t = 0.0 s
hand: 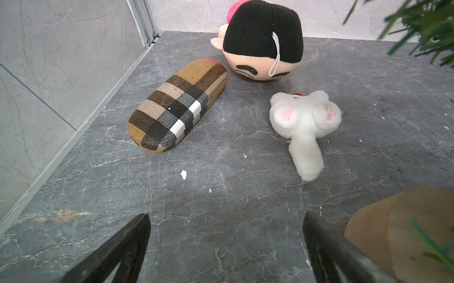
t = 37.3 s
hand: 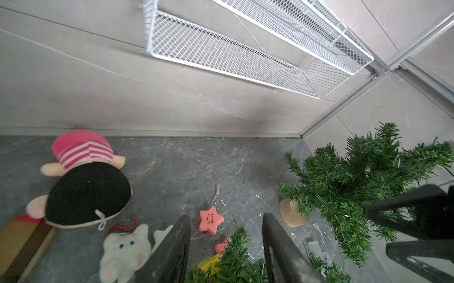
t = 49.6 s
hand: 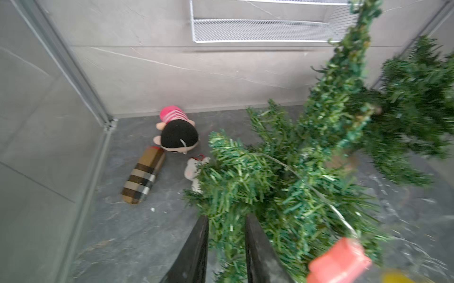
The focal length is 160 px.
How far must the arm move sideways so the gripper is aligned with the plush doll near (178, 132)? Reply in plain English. Lining my fingers up with the plush doll near (178, 132) takes a sideways move of 14.0 centimetres to the left.
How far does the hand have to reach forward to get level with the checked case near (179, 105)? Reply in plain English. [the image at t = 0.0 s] The gripper's remaining advance to be level with the checked case near (179, 105) is 12.1 centimetres.
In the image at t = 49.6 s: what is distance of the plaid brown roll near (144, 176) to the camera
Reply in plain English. From the lens, the plaid brown roll near (144, 176) is about 42.7 centimetres away.
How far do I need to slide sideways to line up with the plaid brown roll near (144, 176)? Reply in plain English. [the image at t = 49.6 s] The TCP must translate sideways to align with the plaid brown roll near (144, 176), by 22.2 centimetres to the left.
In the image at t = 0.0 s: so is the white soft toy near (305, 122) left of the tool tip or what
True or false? False.
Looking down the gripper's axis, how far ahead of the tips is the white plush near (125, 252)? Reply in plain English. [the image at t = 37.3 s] The gripper's remaining advance to be level with the white plush near (125, 252) is 9.2 centimetres.
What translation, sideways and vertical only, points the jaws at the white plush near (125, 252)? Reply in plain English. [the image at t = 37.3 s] In the plane at right angles to the fingers, the tool must move to align with the white plush near (125, 252) by 17.0 centimetres to the left and 19.7 centimetres down.
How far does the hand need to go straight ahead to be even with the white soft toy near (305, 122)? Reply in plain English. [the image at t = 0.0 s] Projected onto the approach axis, the distance from the fingertips to the white soft toy near (305, 122) comes to 9.2 centimetres.
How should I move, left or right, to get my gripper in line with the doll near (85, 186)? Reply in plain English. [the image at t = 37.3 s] With the gripper as reference, the doll near (85, 186) sits to the left.
